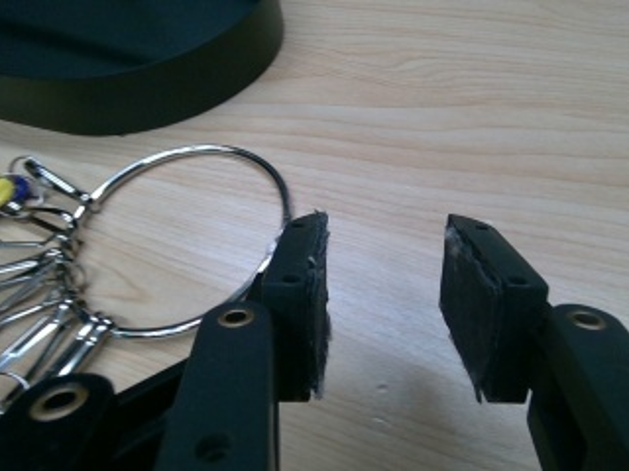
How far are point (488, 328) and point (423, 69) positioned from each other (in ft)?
0.54

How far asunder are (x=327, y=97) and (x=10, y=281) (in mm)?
146

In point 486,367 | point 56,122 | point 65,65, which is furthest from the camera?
point 65,65

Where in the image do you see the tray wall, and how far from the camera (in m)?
[132, 99], 0.186 m

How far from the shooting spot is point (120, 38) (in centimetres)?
25.0

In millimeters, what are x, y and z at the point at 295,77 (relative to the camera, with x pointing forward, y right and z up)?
(213, -9, 79)

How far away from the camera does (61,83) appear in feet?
0.59

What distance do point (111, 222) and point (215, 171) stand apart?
0.04 meters

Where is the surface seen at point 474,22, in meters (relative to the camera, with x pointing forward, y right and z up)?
(0.225, 0.087, 0.116)

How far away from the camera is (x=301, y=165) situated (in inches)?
7.00

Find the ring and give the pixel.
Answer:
(189, 150)

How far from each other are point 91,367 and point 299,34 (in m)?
0.19

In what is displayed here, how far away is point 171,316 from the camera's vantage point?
0.14 meters

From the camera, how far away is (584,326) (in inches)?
2.55

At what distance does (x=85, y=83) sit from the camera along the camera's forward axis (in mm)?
178

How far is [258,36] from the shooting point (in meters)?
0.20

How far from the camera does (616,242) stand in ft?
0.45

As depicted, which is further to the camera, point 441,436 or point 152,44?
point 152,44

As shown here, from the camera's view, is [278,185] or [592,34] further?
[592,34]
